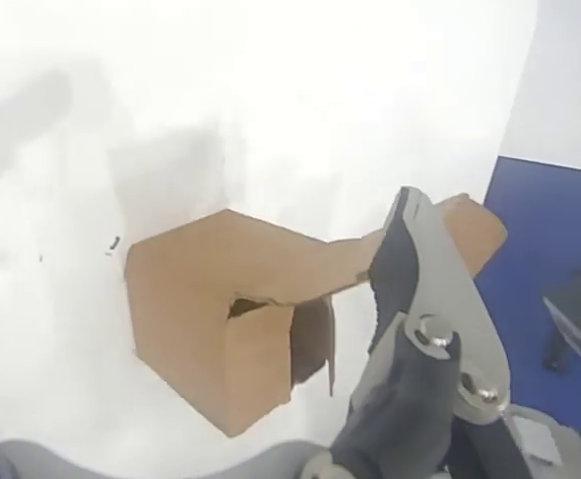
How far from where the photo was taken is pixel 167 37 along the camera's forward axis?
248 millimetres

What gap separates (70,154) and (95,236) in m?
0.049

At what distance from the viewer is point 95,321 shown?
27.0 centimetres

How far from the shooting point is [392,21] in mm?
408

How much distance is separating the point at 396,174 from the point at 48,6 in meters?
0.361

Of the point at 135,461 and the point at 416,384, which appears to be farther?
the point at 135,461

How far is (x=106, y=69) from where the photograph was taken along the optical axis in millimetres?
226

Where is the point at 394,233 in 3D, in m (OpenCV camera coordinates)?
(0.024, -0.002, 0.123)

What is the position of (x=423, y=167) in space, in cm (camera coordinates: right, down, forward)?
(13.0, -7.2, 52.4)

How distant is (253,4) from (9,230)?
19.7 cm

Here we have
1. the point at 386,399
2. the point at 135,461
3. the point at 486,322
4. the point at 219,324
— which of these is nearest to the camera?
the point at 386,399

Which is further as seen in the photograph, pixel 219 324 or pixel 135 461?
pixel 135 461

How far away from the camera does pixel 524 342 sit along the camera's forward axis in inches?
29.44

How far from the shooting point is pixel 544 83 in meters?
2.901

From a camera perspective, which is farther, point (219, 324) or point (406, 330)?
point (219, 324)

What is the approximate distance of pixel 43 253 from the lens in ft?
0.754

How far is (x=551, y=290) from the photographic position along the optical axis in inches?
12.69

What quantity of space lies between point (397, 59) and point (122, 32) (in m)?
0.274

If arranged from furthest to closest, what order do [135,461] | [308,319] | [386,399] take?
1. [135,461]
2. [308,319]
3. [386,399]

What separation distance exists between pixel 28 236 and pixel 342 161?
0.263 meters

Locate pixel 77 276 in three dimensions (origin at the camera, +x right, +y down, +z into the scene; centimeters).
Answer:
(-11.3, 2.2, 25.0)

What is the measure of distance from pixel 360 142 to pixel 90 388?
0.282 m

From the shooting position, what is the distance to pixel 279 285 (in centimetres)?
23.2
